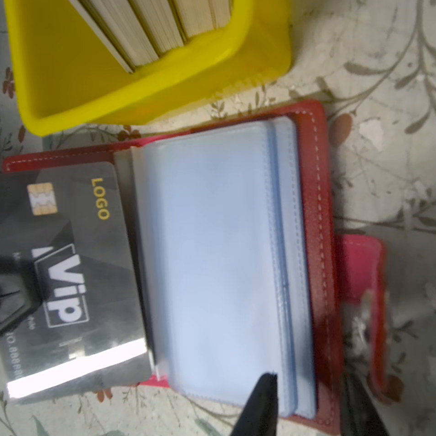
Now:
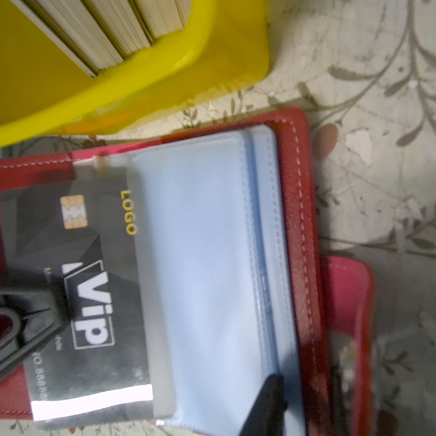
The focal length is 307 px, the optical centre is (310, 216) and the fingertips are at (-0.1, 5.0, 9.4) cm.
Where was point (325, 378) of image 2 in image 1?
[337, 348]
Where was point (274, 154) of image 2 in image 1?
[294, 142]
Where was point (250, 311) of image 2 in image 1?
[268, 285]
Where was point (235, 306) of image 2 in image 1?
[254, 280]
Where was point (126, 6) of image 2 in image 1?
[167, 9]
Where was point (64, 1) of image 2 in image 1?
[116, 5]
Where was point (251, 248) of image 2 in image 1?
[270, 228]
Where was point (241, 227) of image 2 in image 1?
[262, 209]
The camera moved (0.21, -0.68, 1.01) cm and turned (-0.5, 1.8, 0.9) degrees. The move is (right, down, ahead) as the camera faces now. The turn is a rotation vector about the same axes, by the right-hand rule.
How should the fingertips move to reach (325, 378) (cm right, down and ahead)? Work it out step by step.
Match in image 1: (337, 348)
Lens distortion: small
With the camera's turn undone = (337, 348) rotated by (0.5, -1.8, -0.9) degrees = (329, 344)
Parallax in y = 344 - 378 = -34 px
Pixels from centre = 344 - 216 = 128 px
Depth = (focal length × move down - pixels from centre × move ahead) / parallax = (307 × (-0.68) - 128 × 1.01) / (-34) = (-208.76 - 129.28) / (-34) = -338.04 / (-34) = 9.9 cm
Right of the camera ≈ 0.5 cm
Down from the camera ≈ 4.9 cm
From the fingertips = (right, down, depth) - fingertips = (0.5, 4.9, 9.9) - (-0.1, 5.0, 9.4) = (0.6, -0.1, 0.5) cm
Between the fingers? yes
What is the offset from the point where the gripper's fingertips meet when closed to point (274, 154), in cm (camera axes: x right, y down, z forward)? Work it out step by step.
Match in image 1: (294, 142)
Lens distortion: small, but non-square pixels can throw off triangulation
Estimated depth ≈ 8.9 cm
Right of the camera = (x - centre x) × depth / focal length = (274 - 310) × 8.9 / 307 = -1.0 cm
Down from the camera = (y - centre y) × depth / focal length = (154 - 216) × 8.9 / 307 = -1.8 cm
From the fingertips = (right, down, depth) - fingertips = (-1.0, -1.8, 8.9) - (-0.1, 5.0, 9.4) = (-0.9, -6.8, -0.5) cm
Between the fingers? no
